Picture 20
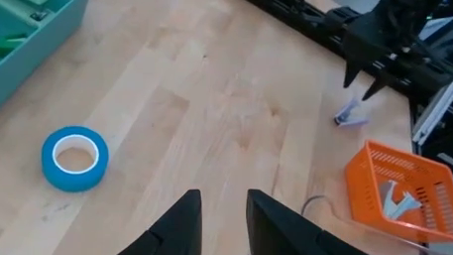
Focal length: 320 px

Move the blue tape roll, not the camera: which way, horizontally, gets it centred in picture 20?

Right.

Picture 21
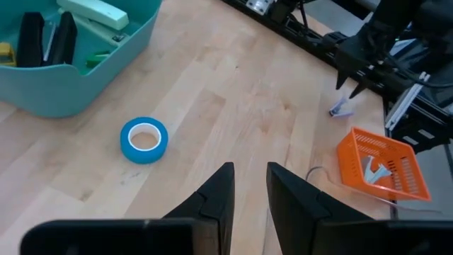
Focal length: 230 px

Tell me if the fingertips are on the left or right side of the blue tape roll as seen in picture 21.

Right.

